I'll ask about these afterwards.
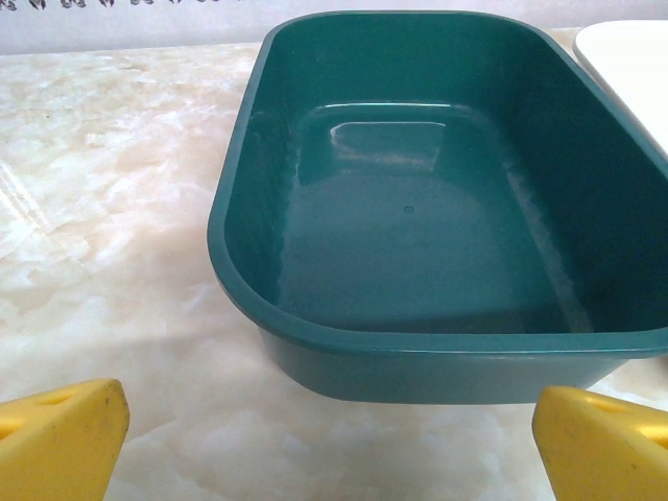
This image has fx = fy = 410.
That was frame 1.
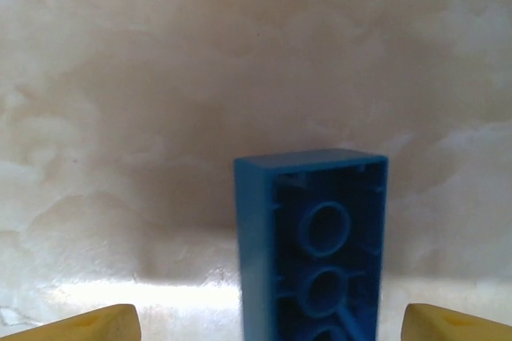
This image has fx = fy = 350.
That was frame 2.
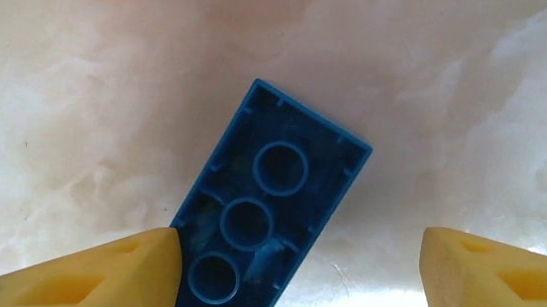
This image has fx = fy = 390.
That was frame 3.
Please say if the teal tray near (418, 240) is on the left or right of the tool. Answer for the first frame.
right
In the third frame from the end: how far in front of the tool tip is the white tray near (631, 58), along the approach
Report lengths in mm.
224
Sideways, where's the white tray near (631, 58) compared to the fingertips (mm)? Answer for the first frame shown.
194 right
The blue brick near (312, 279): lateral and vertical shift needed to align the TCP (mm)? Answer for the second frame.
10 right and 15 up
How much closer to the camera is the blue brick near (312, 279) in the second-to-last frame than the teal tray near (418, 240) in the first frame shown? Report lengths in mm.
128
